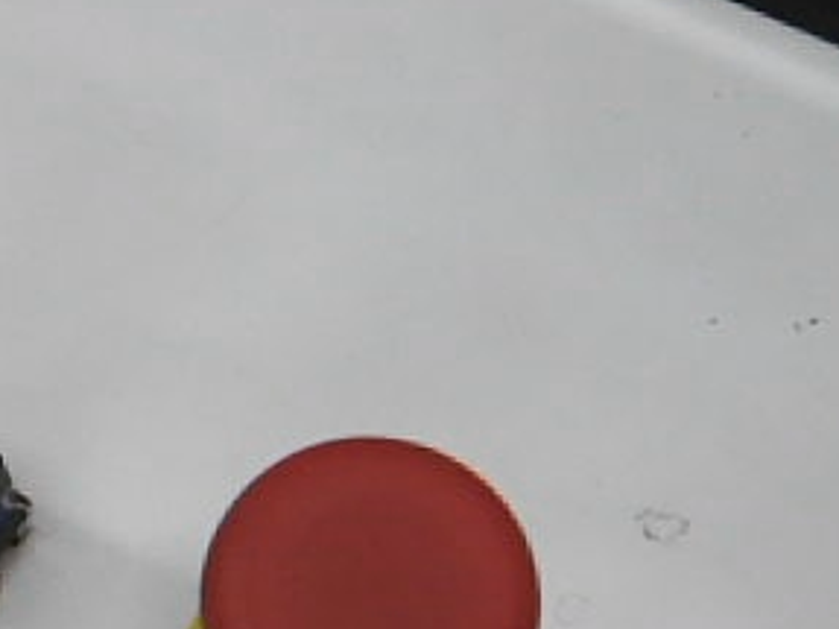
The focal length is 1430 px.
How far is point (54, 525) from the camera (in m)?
0.232
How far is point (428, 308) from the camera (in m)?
0.259
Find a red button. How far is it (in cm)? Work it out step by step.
Position in the image: (369, 574)
Endpoints: (203, 604), (536, 604)
Apparent size = 536 - 203 = 333 px
Real size ≈ 3.7 cm
Distance from the camera = focal length · real size / apparent size = 1430 · 3.7 / 333 = 15.9 cm
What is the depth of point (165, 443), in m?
0.241
